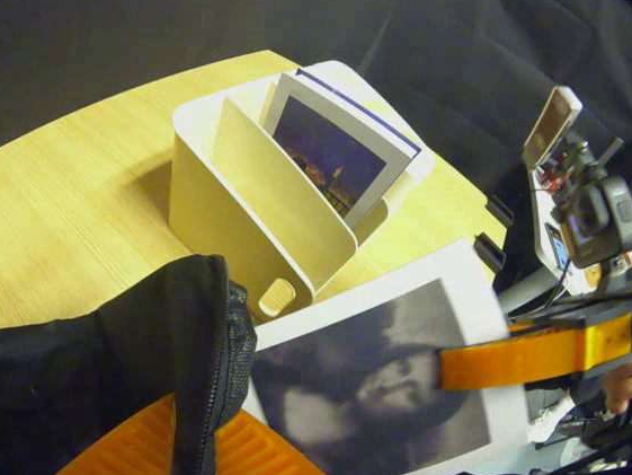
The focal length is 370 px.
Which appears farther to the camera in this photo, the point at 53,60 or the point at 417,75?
the point at 417,75

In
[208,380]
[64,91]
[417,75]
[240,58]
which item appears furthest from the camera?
[417,75]

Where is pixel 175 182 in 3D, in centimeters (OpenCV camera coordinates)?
(-14.9, -7.0, 36.4)

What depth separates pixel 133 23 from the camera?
0.413 m

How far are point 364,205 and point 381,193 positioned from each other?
2.8 centimetres

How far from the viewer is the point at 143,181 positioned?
473 mm

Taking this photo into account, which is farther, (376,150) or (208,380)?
(376,150)

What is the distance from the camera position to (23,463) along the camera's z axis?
18.1 centimetres

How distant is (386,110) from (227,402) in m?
0.555

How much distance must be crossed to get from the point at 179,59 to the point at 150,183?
1.064ft

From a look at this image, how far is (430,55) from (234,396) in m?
1.091

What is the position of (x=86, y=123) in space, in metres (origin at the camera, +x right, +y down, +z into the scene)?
(-0.369, -0.234, 0.492)

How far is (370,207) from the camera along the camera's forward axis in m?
0.377

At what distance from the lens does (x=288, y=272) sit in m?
0.322

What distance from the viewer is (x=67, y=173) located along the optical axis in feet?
1.408

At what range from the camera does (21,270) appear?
1.075 ft

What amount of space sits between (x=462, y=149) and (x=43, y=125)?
1.286 m

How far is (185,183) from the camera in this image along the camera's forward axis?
35.0 cm

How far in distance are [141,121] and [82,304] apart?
14.93 inches

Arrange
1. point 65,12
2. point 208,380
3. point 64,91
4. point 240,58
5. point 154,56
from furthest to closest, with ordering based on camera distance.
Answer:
point 240,58
point 154,56
point 64,91
point 65,12
point 208,380

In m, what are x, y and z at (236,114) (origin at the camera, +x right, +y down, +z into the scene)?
(-0.078, -0.153, 0.367)

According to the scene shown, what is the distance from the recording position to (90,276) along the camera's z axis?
364 millimetres

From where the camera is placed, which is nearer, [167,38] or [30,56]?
[30,56]
